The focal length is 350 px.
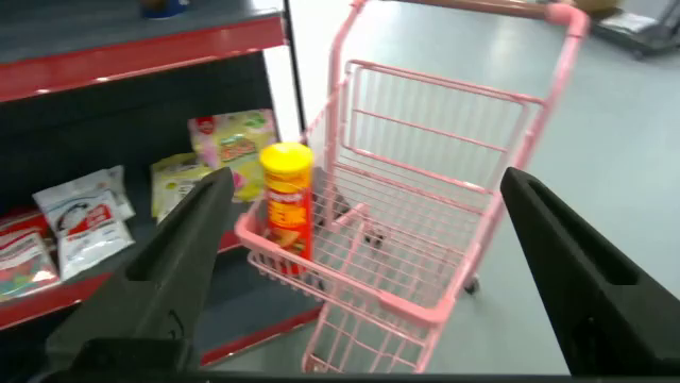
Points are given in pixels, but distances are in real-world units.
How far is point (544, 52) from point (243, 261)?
2.551 m

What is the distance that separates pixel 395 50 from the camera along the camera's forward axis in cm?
257.8

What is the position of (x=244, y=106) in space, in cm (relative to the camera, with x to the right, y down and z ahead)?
(-24.2, -22.2, 90.3)

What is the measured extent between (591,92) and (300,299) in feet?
7.159

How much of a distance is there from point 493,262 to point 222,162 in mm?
1023

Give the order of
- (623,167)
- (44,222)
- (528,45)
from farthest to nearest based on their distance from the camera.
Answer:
1. (528,45)
2. (623,167)
3. (44,222)

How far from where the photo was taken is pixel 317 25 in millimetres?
2717

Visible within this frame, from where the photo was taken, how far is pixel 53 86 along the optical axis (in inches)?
17.10

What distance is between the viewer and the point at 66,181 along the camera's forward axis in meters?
0.851

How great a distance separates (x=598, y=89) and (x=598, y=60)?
437mm

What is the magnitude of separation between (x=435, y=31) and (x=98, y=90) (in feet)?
8.581

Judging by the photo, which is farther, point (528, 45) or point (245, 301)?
point (528, 45)

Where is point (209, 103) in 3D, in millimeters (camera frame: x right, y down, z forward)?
(-318, -220, 864)

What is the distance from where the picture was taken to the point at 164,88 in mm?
803

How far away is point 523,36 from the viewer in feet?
8.715

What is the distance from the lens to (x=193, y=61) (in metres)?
0.479

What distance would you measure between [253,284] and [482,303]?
0.766m

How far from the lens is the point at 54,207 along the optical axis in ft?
2.472

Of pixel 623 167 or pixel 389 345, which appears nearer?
pixel 389 345

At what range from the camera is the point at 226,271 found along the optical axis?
3.691ft

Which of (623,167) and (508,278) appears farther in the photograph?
(623,167)

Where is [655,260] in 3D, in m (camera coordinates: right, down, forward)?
(1.209, 0.256, 1.338)

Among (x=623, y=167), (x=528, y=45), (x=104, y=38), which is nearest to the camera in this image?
(x=104, y=38)
